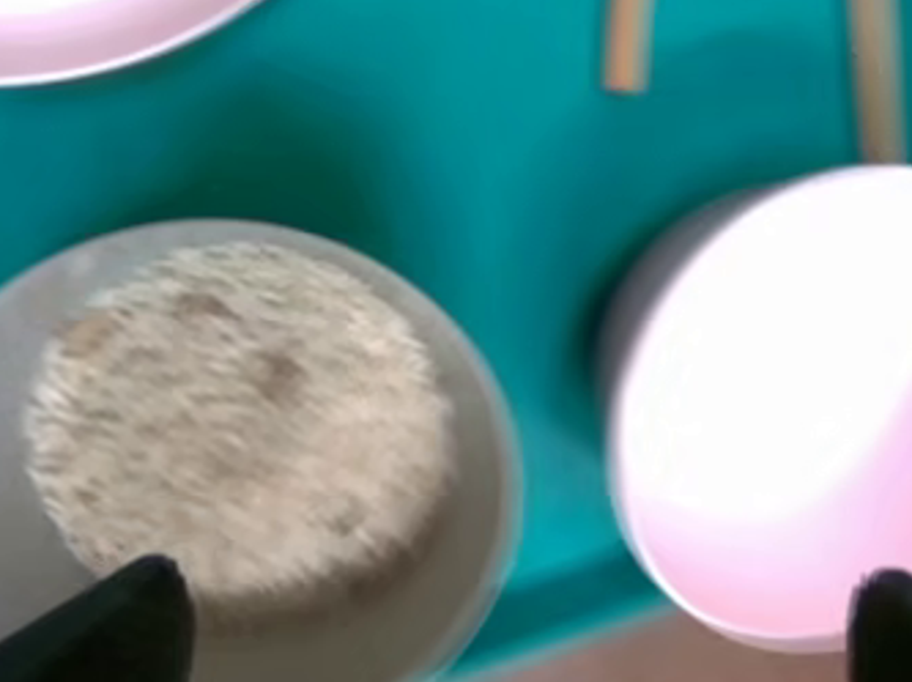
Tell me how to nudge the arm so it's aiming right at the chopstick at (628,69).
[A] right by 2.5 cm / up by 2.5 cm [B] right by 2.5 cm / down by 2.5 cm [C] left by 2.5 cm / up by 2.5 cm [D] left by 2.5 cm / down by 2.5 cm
A

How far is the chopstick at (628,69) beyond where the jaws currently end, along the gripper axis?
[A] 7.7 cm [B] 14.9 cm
B

